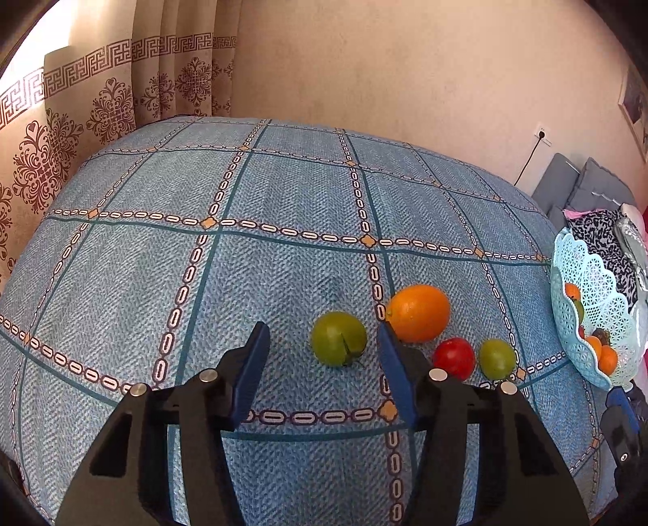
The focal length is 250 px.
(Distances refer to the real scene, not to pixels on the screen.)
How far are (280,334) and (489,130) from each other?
1.33m

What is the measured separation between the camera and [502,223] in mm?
275

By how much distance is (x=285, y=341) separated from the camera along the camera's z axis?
13.6 cm

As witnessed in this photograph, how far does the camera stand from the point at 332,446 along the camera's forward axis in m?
0.10

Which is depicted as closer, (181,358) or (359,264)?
(181,358)

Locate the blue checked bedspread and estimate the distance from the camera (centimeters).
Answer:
[284,251], 17.9 centimeters

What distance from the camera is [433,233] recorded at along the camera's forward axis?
22.8 cm

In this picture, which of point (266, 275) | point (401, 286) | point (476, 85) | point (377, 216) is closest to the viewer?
point (266, 275)

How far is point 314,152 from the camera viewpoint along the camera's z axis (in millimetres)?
293

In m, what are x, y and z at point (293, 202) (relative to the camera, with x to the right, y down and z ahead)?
(-0.025, -0.057, 0.216)

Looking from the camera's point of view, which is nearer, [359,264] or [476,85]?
[359,264]

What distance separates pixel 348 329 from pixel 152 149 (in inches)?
12.58

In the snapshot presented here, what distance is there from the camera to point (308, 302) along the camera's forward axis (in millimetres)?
158

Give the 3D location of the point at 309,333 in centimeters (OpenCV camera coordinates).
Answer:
(-0.7, 4.0, 14.5)

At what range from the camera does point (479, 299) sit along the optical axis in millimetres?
187

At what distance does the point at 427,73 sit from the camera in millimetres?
730

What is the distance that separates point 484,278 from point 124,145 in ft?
1.57

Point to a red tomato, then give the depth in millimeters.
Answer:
(454, 358), 126 millimeters

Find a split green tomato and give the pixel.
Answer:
[338,338]

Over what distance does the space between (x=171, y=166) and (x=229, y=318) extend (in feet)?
0.64

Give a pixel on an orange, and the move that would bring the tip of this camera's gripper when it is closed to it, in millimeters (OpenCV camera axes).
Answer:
(419, 312), offset (57, -8, 2)
